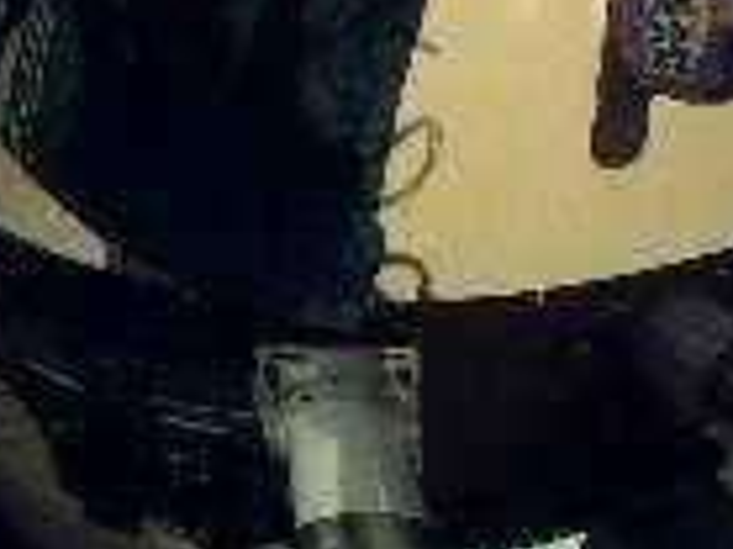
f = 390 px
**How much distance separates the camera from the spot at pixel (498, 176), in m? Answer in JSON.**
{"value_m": 0.24}

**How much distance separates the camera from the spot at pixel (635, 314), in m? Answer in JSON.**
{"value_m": 1.45}

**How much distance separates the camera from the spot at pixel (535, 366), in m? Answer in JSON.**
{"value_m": 1.73}

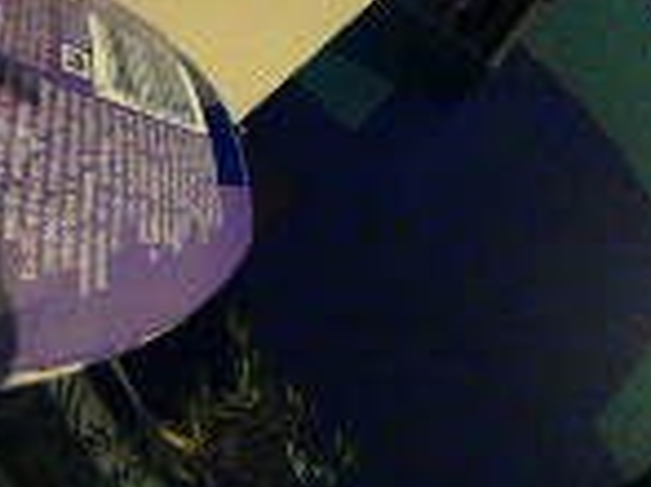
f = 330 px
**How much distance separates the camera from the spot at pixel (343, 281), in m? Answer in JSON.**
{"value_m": 1.47}

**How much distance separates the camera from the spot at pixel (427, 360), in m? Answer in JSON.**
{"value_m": 1.32}

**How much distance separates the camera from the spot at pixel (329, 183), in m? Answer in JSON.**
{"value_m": 1.52}

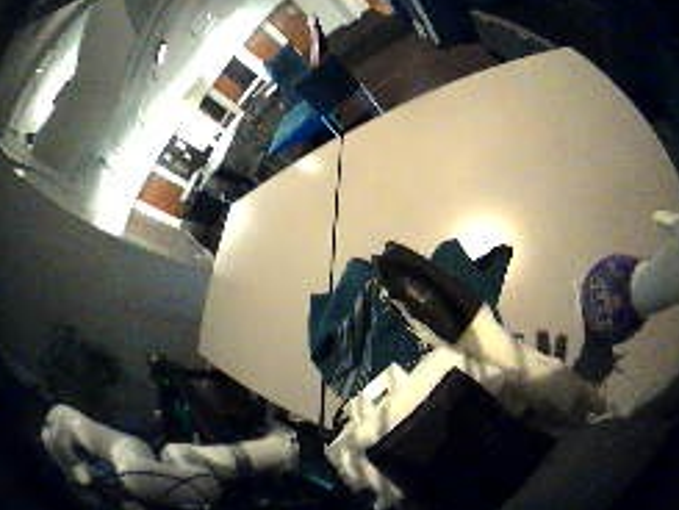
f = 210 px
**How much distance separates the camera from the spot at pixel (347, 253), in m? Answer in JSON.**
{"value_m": 0.49}

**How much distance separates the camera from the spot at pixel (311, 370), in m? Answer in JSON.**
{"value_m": 0.44}

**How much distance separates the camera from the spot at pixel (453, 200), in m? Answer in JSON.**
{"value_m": 0.37}

